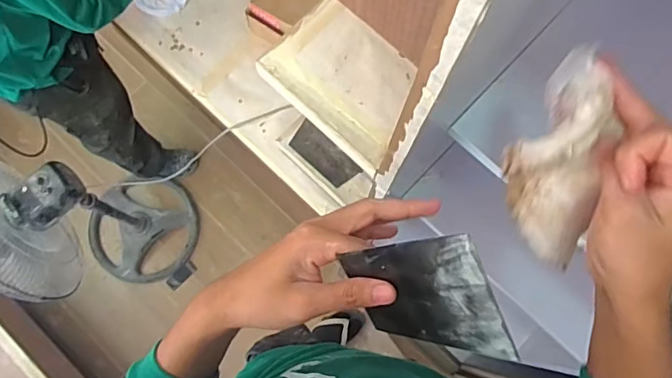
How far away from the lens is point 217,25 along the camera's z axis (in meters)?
1.223

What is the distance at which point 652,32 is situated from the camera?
0.685m

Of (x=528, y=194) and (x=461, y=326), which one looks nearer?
(x=461, y=326)

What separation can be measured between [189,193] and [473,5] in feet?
5.777

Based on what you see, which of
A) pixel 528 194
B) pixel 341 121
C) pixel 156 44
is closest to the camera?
pixel 528 194

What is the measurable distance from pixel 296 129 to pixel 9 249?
2.427ft

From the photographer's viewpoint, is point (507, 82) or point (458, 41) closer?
point (458, 41)

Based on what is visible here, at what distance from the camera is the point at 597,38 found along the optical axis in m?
0.723

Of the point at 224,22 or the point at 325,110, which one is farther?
the point at 224,22

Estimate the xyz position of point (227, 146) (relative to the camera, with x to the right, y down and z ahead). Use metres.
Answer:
(-0.416, -0.159, 1.966)

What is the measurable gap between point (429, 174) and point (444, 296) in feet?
2.270

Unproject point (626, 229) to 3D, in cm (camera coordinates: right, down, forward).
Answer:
(18.4, 2.6, 33.9)

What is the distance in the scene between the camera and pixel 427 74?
350mm

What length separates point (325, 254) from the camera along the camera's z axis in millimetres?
370

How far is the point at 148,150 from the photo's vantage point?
1782mm

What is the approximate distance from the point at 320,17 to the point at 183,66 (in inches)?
25.17

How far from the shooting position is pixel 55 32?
40.55 inches

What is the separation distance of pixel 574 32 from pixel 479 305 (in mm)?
535

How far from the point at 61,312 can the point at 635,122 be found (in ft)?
6.076

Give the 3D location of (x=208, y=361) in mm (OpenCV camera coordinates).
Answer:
(-106, 142, 418)

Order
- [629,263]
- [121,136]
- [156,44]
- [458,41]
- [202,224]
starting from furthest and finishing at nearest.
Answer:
[202,224], [121,136], [156,44], [629,263], [458,41]

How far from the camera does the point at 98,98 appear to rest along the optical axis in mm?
1278

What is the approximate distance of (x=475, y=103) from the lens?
2.195 feet
